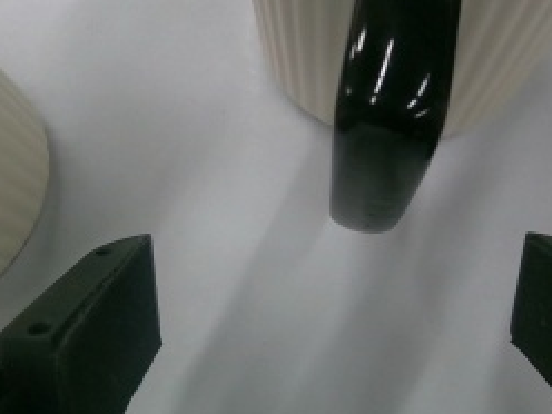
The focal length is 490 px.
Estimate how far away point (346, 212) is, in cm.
9.1
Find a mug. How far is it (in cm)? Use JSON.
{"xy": [406, 45], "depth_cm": 6.1}
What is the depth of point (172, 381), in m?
0.129
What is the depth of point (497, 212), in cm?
13.9
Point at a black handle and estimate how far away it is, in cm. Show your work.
Position in the image: (392, 101)
Edges: (340, 89), (448, 102)
Size in pixels = √((448 - 340)² + (102 - 89)²) = 109 px
True size ≈ 1.4 cm
Distance = focal length × true size / size in pixels = 490 × 1.4 / 109 = 6.3 cm
